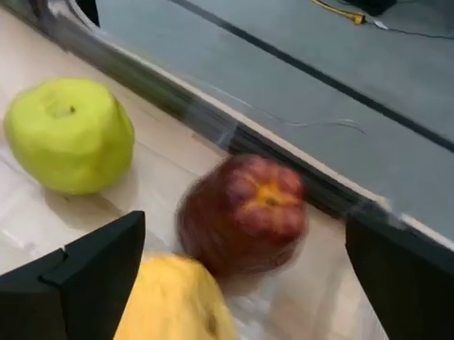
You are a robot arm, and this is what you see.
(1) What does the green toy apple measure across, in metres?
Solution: About 0.067 m.
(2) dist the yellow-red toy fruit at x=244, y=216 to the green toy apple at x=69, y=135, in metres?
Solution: About 0.108 m.
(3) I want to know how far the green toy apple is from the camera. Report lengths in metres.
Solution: About 0.172 m.
